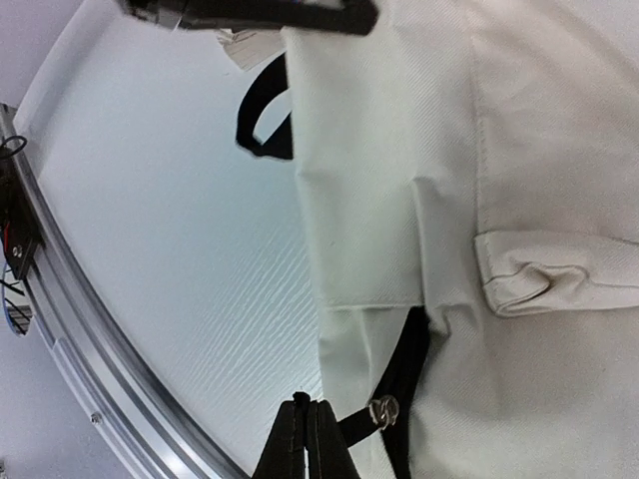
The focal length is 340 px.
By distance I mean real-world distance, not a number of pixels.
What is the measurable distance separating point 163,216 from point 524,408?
260 millimetres

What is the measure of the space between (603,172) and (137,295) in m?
0.31

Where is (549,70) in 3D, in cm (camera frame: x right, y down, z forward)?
(11.5, -8.2, 12.5)

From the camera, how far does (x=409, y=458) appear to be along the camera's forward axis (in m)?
0.14

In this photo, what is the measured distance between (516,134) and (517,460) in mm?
160

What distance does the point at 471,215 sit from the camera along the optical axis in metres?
0.14

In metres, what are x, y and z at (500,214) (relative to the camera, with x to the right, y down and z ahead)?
(0.086, -0.012, 0.141)

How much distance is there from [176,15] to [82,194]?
0.26 meters

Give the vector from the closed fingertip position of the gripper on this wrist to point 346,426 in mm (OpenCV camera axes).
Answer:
(11, 18, 21)

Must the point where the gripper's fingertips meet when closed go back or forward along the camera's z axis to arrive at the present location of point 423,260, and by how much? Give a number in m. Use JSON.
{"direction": "forward", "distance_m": 0.047}

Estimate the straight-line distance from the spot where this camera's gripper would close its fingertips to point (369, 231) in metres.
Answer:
0.08

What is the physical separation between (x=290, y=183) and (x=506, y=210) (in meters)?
0.12

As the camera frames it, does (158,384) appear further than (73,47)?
No

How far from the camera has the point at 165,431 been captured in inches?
8.56

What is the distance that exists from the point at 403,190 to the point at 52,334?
0.34 metres

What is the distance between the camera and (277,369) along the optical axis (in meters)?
0.20

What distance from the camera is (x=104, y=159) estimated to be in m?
0.27

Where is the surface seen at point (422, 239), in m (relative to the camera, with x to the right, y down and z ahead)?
(0.047, 0.000, 0.141)

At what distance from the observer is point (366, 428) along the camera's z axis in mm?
119

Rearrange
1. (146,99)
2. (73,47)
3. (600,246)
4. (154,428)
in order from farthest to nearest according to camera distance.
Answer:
1. (73,47)
2. (146,99)
3. (154,428)
4. (600,246)

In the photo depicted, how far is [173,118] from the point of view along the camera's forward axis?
0.24 meters

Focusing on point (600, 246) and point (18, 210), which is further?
point (18, 210)

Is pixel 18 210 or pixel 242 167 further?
pixel 18 210

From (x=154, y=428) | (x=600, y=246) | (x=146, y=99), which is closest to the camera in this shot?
(x=600, y=246)

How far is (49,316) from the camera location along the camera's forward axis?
0.27 m

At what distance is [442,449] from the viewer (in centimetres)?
13.9

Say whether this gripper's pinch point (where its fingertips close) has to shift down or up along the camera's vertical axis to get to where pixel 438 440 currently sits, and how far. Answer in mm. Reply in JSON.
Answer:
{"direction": "down", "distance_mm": 46}
